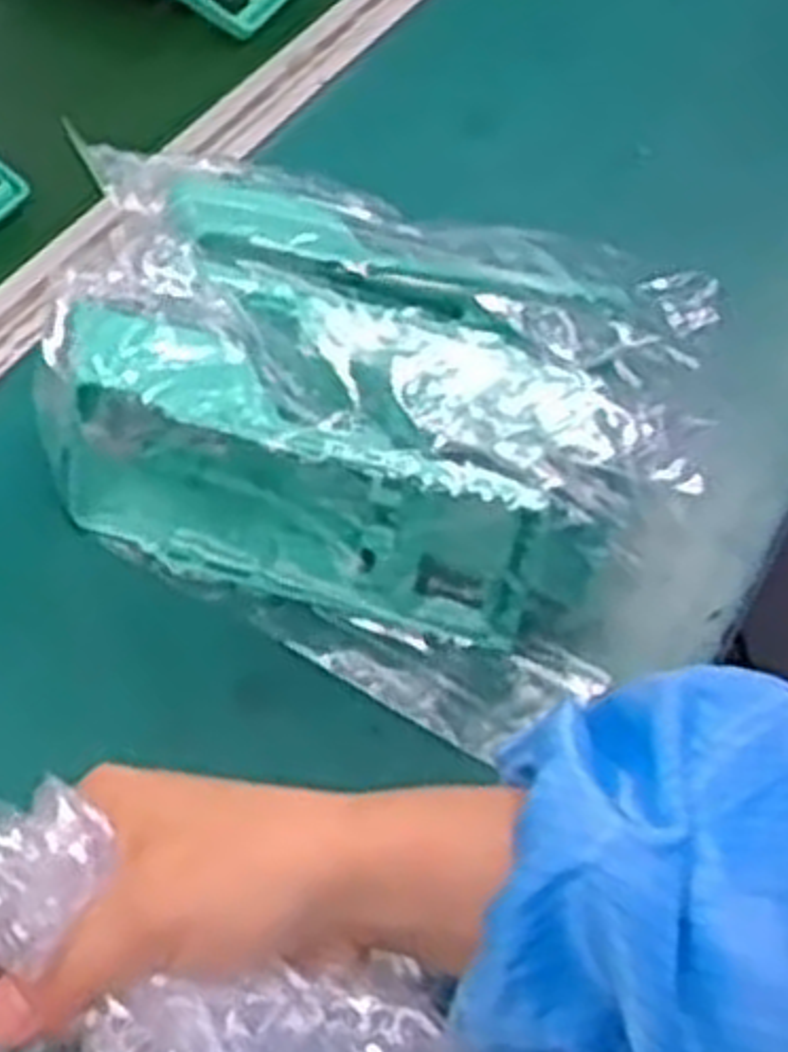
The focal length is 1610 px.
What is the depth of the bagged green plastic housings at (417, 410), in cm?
60.9
